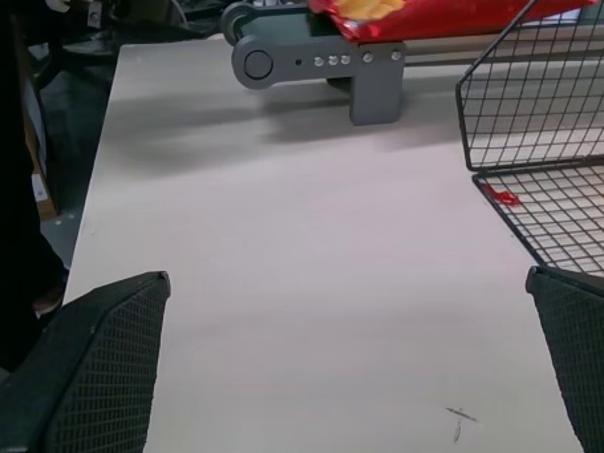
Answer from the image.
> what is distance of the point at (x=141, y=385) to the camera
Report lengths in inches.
3.2in.
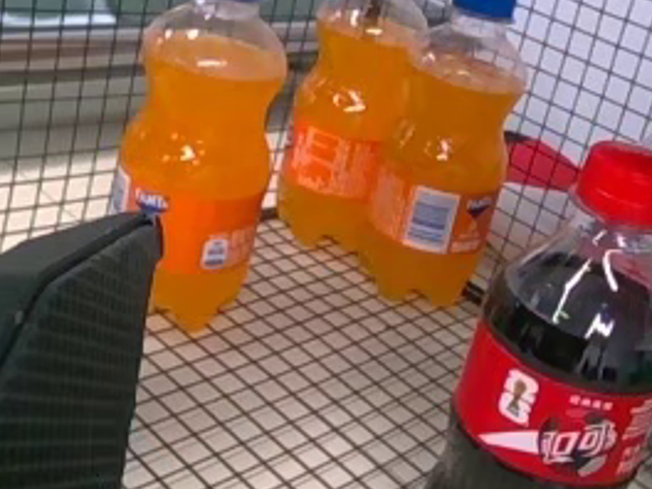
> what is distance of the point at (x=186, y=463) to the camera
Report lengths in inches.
14.0in.
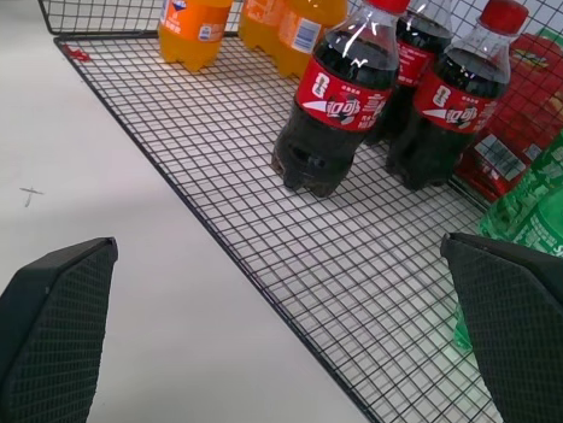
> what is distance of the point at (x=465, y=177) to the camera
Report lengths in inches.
18.8in.
